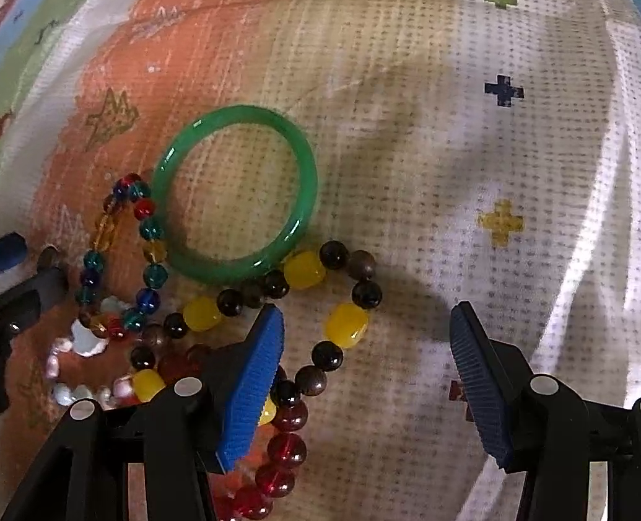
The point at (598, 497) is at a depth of 8.7cm.
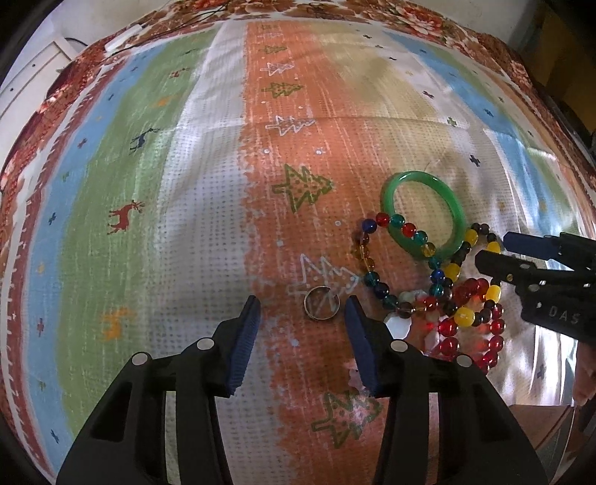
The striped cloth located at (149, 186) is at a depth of 14.6cm.
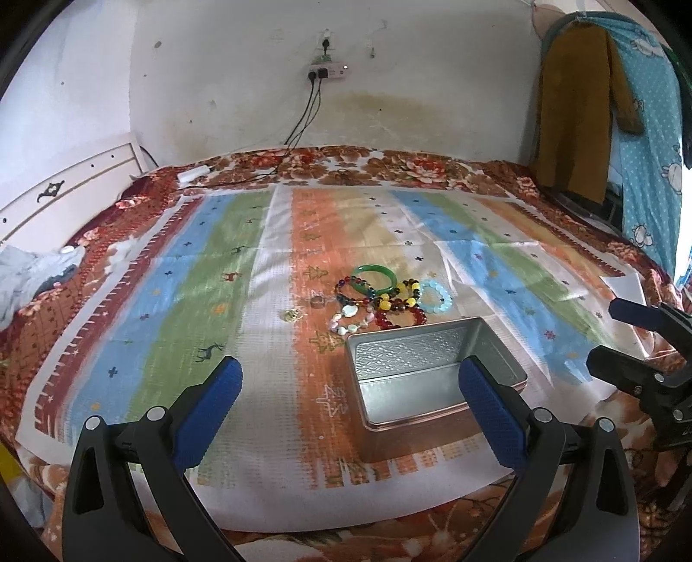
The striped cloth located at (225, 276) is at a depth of 39.9cm.
